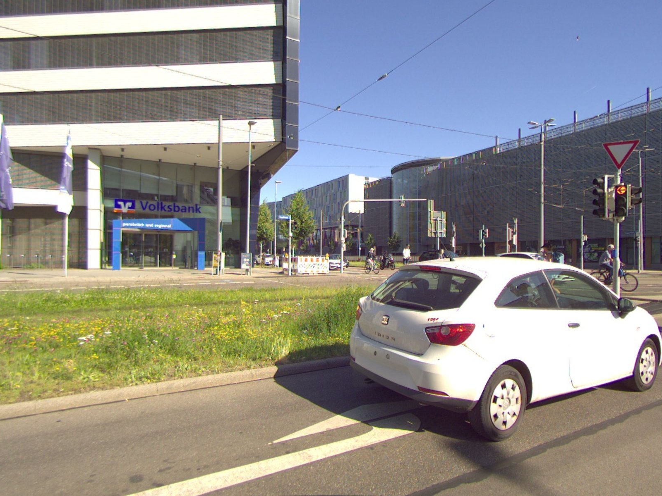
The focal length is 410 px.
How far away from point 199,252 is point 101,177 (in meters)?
9.06

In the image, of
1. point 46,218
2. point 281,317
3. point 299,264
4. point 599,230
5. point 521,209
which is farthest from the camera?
point 521,209

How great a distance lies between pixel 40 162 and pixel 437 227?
104 feet

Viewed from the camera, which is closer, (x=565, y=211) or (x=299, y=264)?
(x=299, y=264)

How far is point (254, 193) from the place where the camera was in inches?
1307

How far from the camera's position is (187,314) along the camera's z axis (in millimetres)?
7432

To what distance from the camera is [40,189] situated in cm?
2961

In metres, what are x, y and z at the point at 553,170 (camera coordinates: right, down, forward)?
(39.05, -13.07, 71.16)

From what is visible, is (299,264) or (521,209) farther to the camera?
(521,209)

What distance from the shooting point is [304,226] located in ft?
123

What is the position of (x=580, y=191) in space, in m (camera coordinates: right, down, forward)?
(41.25, -9.00, 67.12)

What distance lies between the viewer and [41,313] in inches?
320

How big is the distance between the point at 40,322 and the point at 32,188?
28399 millimetres

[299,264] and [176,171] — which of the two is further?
[176,171]

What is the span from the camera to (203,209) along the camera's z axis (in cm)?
3487

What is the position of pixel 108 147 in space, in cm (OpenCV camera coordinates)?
(-1597, -692, 2945)

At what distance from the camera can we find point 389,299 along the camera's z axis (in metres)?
3.58

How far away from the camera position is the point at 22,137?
93.1ft

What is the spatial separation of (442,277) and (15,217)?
3759 centimetres

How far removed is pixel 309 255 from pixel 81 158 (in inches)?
758

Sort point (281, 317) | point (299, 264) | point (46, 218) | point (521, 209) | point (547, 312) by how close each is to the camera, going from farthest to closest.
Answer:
point (521, 209)
point (46, 218)
point (299, 264)
point (281, 317)
point (547, 312)

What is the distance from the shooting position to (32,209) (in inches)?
1218

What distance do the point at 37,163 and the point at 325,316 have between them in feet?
106
